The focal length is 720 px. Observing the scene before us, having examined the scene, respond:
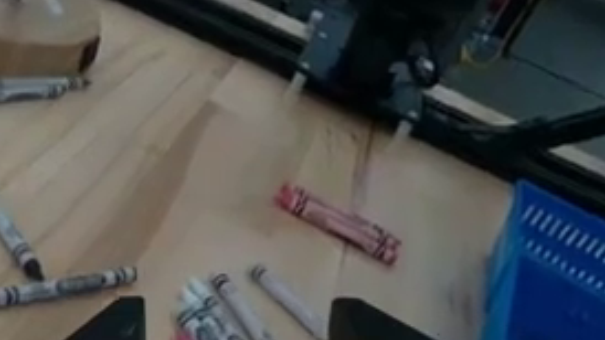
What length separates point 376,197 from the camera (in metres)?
0.573

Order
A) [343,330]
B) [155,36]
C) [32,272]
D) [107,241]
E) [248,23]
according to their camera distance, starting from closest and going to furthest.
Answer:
[343,330], [32,272], [107,241], [155,36], [248,23]

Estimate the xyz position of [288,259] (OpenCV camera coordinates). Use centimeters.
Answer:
(-1.0, 5.6, 45.3)

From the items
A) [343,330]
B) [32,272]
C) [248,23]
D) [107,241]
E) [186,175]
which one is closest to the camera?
[343,330]

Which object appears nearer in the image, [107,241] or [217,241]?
[107,241]

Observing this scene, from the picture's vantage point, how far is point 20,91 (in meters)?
0.471

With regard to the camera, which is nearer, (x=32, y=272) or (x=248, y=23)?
(x=32, y=272)

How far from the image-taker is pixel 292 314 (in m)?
0.409

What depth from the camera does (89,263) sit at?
0.369 metres

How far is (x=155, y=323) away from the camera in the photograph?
0.353 meters

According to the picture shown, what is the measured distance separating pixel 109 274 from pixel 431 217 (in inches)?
11.76

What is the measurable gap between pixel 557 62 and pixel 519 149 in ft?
12.845

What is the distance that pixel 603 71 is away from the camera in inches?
182.45

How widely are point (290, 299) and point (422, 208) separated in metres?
0.208

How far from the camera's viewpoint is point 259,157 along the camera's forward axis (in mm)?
551

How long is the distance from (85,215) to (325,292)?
152 mm

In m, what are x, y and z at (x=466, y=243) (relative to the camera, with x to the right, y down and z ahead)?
(0.122, 0.057, 0.572)

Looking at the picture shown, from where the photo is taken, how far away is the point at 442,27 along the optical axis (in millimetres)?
667

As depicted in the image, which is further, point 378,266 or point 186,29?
point 186,29

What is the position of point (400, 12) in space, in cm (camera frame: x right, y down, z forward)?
(8.1, -13.6, 65.3)

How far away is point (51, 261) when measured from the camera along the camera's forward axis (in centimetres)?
35.7

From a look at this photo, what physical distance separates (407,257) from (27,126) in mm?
276

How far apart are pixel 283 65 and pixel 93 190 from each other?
0.318m
